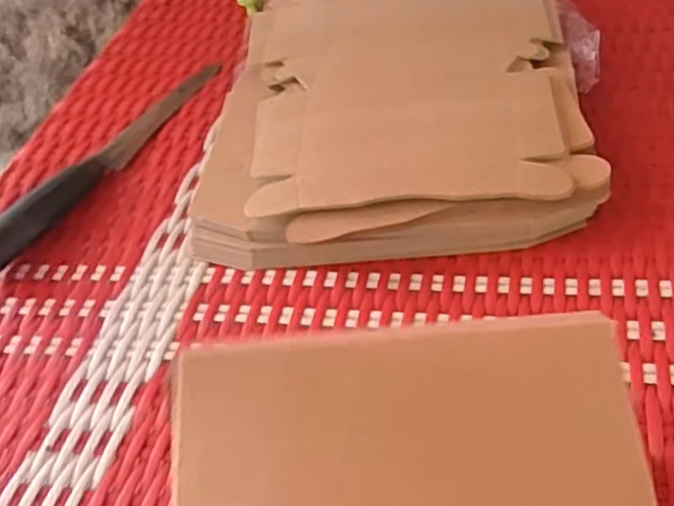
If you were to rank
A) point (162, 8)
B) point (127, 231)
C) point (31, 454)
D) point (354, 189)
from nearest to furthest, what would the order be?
point (31, 454)
point (354, 189)
point (127, 231)
point (162, 8)

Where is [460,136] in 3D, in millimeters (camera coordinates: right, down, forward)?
(82, -76, 438)

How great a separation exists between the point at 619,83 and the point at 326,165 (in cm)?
23.5

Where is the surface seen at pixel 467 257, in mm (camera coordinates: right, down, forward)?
(82, 2, 418)

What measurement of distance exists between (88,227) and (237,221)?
11.5cm

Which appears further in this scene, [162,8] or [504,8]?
[162,8]

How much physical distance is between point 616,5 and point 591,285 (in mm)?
320

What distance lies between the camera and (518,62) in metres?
0.482

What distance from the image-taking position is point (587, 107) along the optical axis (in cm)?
48.1

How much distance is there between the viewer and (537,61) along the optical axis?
1.601ft

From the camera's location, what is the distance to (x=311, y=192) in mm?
431

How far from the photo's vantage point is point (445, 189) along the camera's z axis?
410mm

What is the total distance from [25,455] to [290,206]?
19.0 centimetres

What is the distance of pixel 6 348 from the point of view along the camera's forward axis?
1.425 feet

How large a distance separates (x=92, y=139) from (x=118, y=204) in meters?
0.096

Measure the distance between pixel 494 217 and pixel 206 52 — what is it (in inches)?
13.86

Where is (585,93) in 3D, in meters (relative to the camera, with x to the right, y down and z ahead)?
(0.187, -0.120, 0.491)

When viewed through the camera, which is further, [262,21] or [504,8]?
[262,21]

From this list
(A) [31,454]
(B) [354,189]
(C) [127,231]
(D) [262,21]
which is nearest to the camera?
(A) [31,454]

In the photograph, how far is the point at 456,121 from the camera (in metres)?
0.447

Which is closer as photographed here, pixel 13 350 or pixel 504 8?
pixel 13 350

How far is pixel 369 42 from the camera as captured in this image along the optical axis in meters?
0.533

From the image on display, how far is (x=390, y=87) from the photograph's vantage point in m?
0.487
